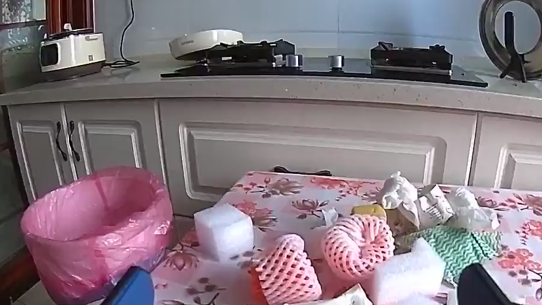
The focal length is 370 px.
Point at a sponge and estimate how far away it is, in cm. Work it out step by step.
Location: (223, 230)
Endpoints: (214, 206), (234, 255)
Apparent size = √((234 − 214)² + (255 − 206)²) = 53 px
Physical size ≈ 7.7 cm
Distance = focal length × physical size ÷ apparent size = 370 × 7.7 ÷ 53 = 53.8 cm
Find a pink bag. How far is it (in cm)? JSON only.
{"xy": [97, 246], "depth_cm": 40.1}
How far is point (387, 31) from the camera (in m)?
1.20
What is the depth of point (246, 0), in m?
1.28
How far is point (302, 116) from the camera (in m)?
0.78
